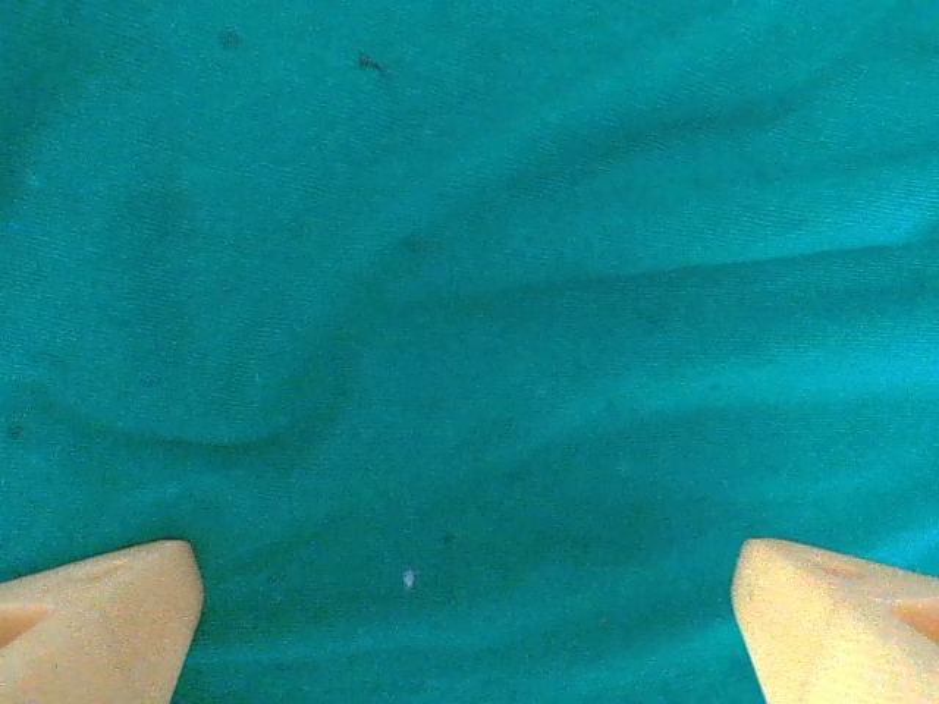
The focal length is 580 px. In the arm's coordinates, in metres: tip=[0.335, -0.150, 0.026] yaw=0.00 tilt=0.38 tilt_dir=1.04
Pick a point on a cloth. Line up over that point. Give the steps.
Cloth: pixel (506, 308)
Where the gripper would land: (458, 555)
Offset right in the image ~ 0.007 m
Offset up in the image ~ 0.042 m
Image right, in the arm's axes = (cos(yaw), sin(yaw)) = (cos(0.00), sin(0.00)) = (1.000, 0.000)
Image up, in the arm's axes = (-sin(yaw), cos(yaw)) = (0.000, 1.000)
Move = offset right * image right + offset up * image up = 0.007 * (1.000, 0.000) + 0.042 * (0.000, 1.000) = (0.007, 0.042) m
Target = tip + move = (0.335, -0.150) + (0.007, 0.042) = (0.342, -0.108) m
Length of the move = sqrt(0.007**2 + 0.042**2) = 0.043 m
Lined up before the move (within 0.02 m)? 0.043 >= 0.02, so no
